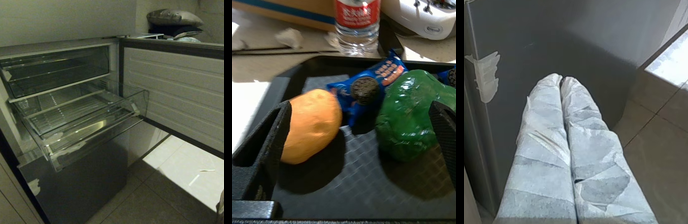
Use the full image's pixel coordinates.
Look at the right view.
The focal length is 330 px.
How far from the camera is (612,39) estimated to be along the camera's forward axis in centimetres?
86.7

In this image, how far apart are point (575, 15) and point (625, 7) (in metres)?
0.22

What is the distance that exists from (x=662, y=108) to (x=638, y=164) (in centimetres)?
32.4

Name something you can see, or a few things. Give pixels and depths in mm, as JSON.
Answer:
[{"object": "grey panel", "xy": [561, 21], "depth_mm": 631}]

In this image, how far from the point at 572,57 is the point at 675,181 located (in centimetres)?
71.5

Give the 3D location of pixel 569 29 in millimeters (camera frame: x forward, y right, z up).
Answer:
(667, -14, 165)

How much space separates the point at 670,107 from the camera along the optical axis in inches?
58.41

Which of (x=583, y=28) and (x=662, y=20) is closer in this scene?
(x=583, y=28)

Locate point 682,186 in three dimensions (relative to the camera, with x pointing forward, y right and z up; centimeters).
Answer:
(122.9, 36.4, -25.9)

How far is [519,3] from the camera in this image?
505 mm

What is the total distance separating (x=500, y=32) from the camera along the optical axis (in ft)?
1.66

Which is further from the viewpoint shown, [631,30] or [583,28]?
[631,30]

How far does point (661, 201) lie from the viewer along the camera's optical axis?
1.18m

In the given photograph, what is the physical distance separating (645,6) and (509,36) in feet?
1.72

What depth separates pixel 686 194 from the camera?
120.9 cm

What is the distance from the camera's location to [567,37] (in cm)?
67.7

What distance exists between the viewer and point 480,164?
2.552ft

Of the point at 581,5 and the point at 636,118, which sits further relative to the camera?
the point at 636,118
